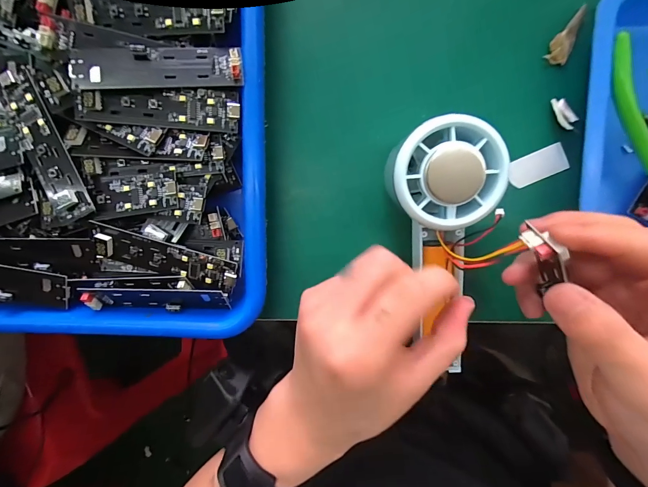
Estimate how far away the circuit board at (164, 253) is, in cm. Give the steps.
Edge pixels: (93, 236), (237, 280)
Actual span ≈ 9.3 cm
Span in pixels = √((237 − 93)² + (280 − 236)²) = 151 px
Focal length ≈ 320 px
Distance from the camera = focal length × actual span ÷ span in pixels = 320 × 9.3 ÷ 151 = 19.7 cm
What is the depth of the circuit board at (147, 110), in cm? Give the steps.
Edge pixels: (74, 100), (240, 113)
Actual span ≈ 9.7 cm
Span in pixels = √((240 − 74)² + (113 − 100)²) = 167 px
Distance from the camera = focal length × actual span ÷ span in pixels = 320 × 9.7 ÷ 167 = 18.6 cm
